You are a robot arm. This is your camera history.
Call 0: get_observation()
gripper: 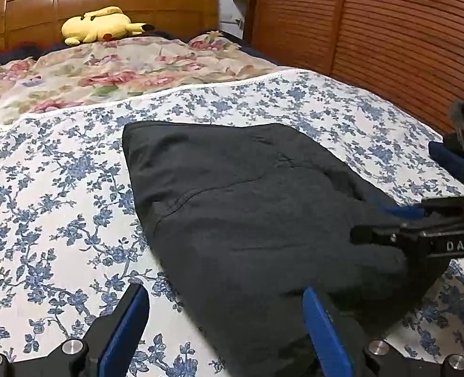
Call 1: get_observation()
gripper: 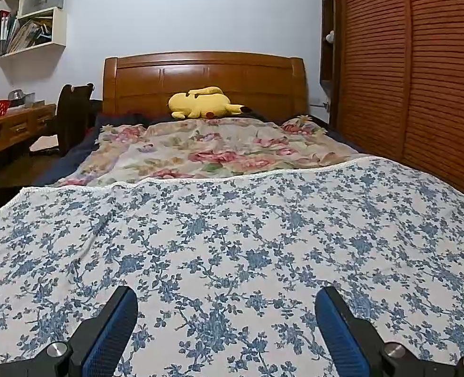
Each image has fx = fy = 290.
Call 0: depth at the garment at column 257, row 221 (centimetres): 22.8
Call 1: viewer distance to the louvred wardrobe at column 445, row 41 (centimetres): 79.1
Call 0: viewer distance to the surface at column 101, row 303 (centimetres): 21.3
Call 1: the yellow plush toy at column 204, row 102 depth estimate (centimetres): 172.4
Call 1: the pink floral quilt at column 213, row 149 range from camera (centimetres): 121.8
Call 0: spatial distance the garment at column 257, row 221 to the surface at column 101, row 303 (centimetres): 14.7
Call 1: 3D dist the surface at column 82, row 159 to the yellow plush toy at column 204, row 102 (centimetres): 88.4
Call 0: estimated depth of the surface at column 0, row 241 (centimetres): 24.3
